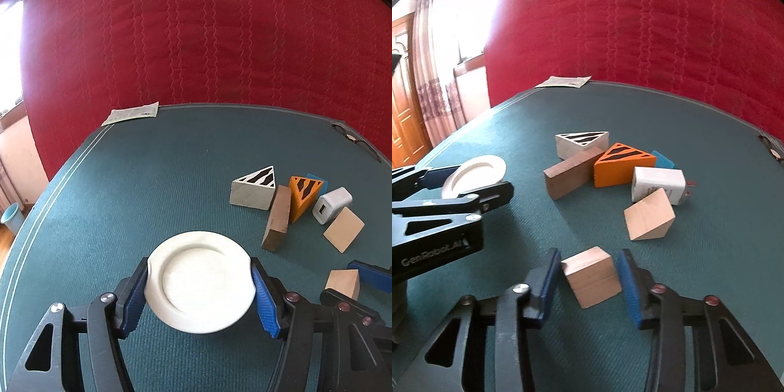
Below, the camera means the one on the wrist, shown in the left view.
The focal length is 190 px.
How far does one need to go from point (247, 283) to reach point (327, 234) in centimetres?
11.7

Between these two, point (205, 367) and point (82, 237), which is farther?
point (82, 237)

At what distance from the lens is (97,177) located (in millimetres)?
243

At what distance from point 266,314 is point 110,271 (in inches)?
4.98

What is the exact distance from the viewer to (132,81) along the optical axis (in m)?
0.46

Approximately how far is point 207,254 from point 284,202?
0.09 metres

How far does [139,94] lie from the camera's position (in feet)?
1.60

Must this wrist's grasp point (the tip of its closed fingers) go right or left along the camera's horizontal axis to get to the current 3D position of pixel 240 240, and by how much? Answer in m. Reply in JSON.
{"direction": "right", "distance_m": 0.035}

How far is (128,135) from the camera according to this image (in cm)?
34.8

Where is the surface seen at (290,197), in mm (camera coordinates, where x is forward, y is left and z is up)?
(156, -86, 0)

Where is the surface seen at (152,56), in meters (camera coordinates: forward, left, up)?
(0.419, 0.129, 0.405)

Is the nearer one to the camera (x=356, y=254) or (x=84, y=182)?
(x=356, y=254)

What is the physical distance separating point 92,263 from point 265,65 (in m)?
0.60

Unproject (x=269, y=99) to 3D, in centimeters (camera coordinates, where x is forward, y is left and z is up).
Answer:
(49.0, -21.9, 30.1)

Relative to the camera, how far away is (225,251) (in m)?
0.11

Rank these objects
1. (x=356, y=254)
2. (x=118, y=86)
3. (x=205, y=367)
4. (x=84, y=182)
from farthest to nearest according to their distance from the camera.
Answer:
(x=118, y=86)
(x=84, y=182)
(x=356, y=254)
(x=205, y=367)

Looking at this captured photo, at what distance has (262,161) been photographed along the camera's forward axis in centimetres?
25.5

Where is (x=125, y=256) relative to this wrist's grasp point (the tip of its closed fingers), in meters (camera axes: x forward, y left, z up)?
(0.022, 0.066, -0.006)

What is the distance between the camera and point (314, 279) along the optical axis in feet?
0.40

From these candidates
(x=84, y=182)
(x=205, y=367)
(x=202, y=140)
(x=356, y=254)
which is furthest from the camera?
(x=202, y=140)

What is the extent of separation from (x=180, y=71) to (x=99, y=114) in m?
0.29

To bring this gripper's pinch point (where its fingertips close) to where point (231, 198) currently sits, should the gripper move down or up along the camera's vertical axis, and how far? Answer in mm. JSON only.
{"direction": "up", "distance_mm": 43}

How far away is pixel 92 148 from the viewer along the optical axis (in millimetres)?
322

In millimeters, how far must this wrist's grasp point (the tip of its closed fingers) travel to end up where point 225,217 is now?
62

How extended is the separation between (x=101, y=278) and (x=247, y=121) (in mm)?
390

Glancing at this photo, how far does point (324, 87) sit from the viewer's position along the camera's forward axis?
0.43m

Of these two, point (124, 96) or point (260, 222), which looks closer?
point (260, 222)
